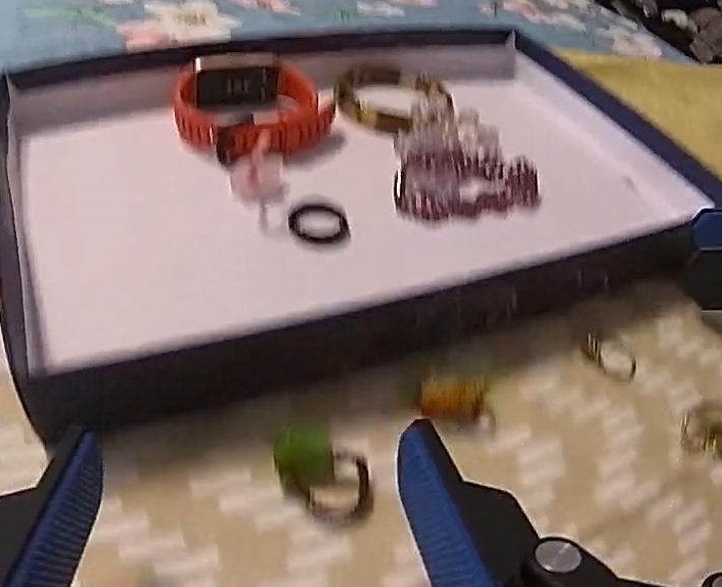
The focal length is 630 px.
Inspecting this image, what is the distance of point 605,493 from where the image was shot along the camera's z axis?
0.17 meters

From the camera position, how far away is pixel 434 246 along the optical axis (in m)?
0.24

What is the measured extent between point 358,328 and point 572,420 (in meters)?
0.08

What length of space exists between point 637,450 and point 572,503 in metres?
0.03

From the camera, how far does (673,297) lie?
0.797ft

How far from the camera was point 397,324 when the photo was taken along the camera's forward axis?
179mm

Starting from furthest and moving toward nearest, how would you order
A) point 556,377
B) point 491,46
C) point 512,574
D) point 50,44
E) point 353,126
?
point 50,44 → point 491,46 → point 353,126 → point 556,377 → point 512,574

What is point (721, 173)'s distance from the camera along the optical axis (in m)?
0.34

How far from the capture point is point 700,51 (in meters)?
1.40

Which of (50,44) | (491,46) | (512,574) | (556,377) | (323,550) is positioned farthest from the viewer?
(50,44)

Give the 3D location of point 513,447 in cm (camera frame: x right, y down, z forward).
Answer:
(4.6, 4.5, 17.9)

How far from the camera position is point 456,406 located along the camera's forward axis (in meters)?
0.18

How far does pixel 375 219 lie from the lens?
0.807ft

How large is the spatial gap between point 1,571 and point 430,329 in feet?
0.47

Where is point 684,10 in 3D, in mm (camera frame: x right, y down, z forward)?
(925, -748, 1444)

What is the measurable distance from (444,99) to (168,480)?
0.24 metres

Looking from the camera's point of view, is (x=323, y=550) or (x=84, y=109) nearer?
(x=323, y=550)

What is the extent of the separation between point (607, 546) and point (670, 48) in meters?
0.87

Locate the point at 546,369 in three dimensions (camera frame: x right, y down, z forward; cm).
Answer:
(6.2, 2.5, 20.3)

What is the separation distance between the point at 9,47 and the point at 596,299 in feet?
1.54

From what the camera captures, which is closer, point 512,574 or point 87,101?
point 512,574

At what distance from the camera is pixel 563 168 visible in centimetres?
30.2

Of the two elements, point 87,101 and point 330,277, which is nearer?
point 330,277
